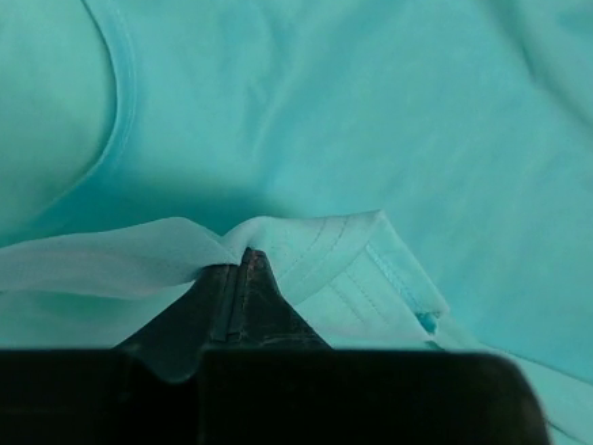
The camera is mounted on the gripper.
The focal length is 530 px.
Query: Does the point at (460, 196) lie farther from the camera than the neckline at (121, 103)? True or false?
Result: true
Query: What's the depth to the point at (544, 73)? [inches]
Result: 13.0in
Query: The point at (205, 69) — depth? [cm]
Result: 26.2cm
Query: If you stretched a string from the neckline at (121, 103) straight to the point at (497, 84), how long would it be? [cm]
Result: 21.7cm
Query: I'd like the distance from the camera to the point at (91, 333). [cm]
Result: 27.3cm
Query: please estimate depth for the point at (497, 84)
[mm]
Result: 321mm
